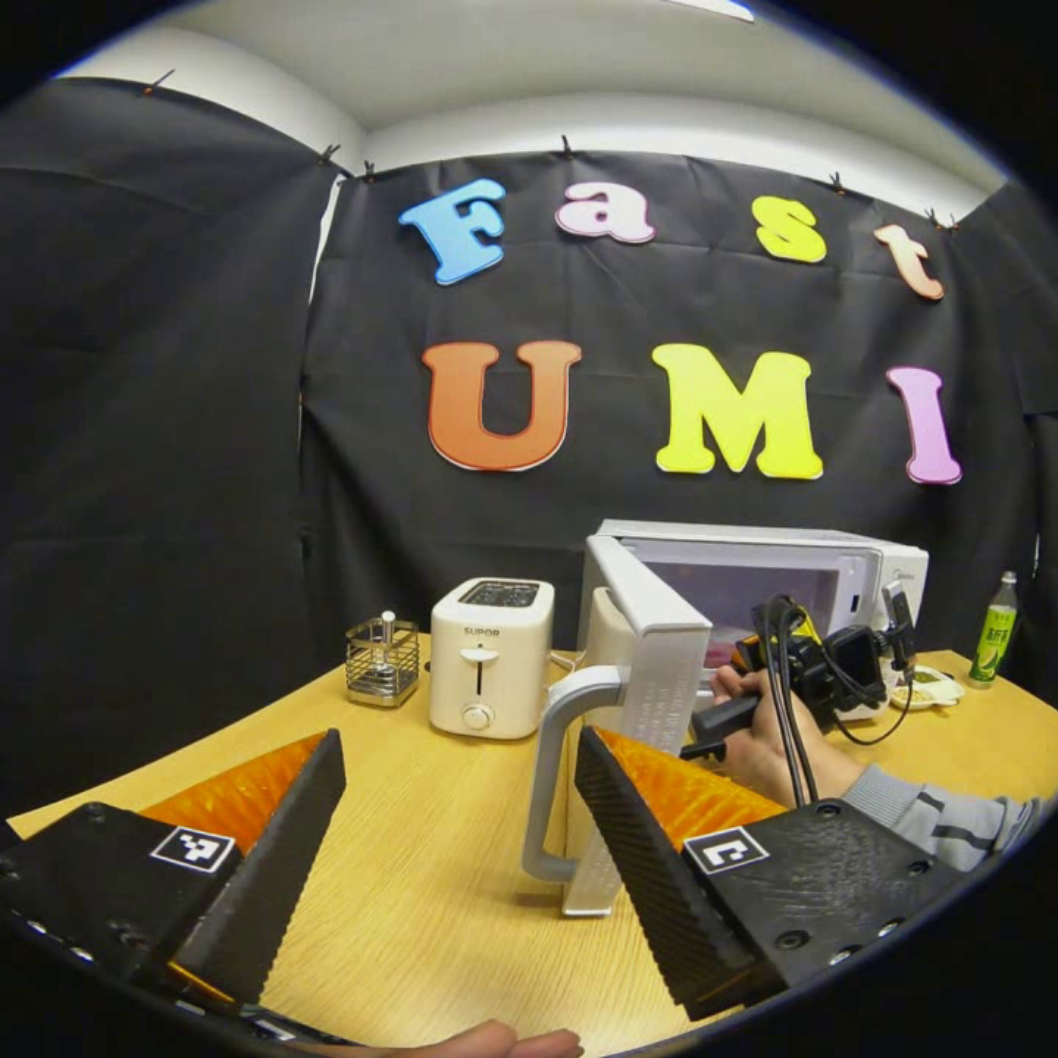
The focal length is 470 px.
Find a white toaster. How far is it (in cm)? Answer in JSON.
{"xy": [491, 619], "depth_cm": 44.2}
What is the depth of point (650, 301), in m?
0.804
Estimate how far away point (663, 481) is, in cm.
81.3
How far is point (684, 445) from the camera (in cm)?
80.3
